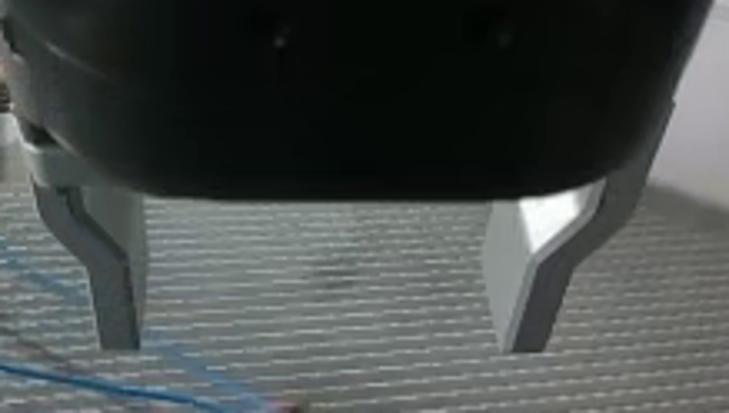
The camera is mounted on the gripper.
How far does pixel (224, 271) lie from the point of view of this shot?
about 72.4 centimeters
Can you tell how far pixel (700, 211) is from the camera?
about 94.3 centimeters
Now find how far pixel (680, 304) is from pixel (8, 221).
about 51.3 centimeters
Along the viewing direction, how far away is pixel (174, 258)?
about 72.5 centimeters
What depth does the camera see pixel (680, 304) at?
about 80.9 centimeters
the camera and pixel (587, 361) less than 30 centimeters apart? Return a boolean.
false
